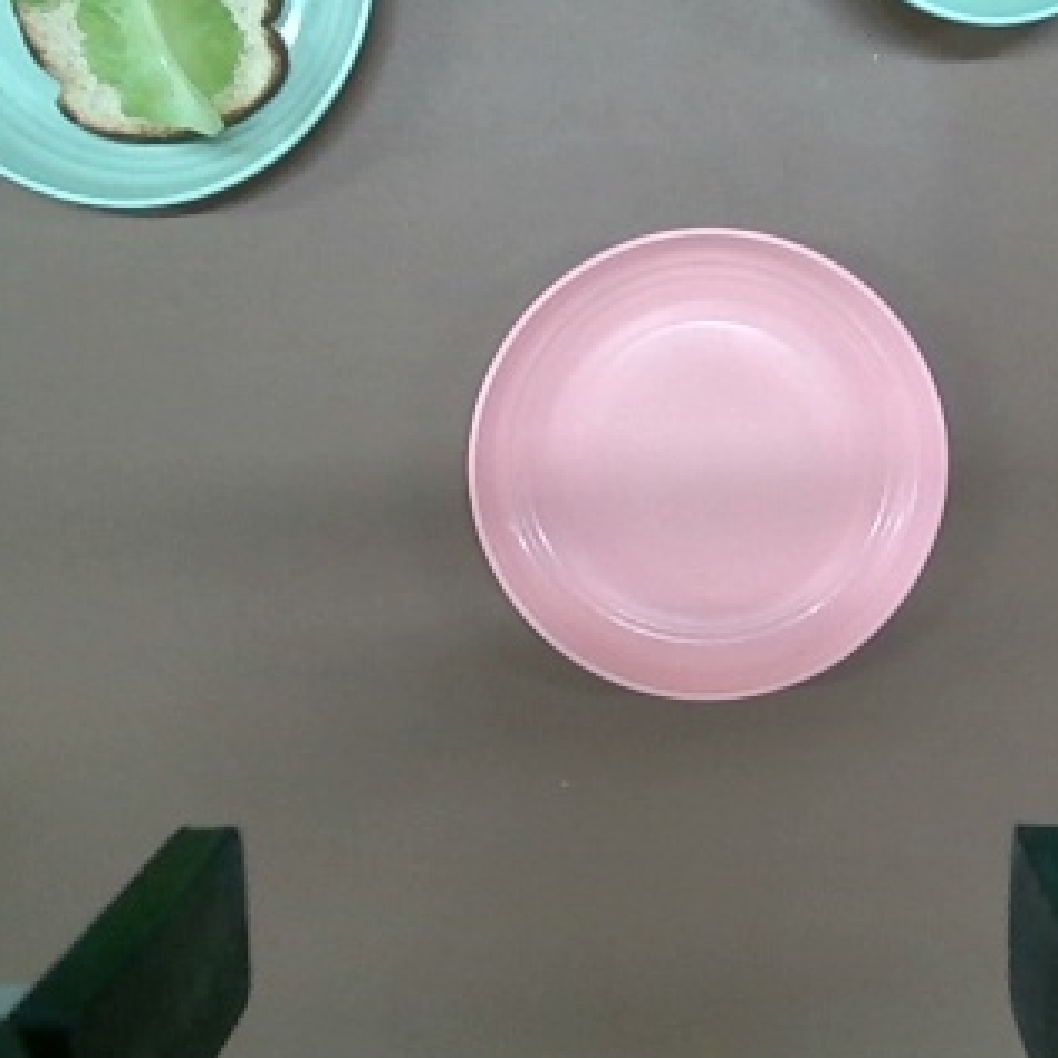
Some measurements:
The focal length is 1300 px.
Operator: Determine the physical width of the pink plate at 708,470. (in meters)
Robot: around 0.198 m
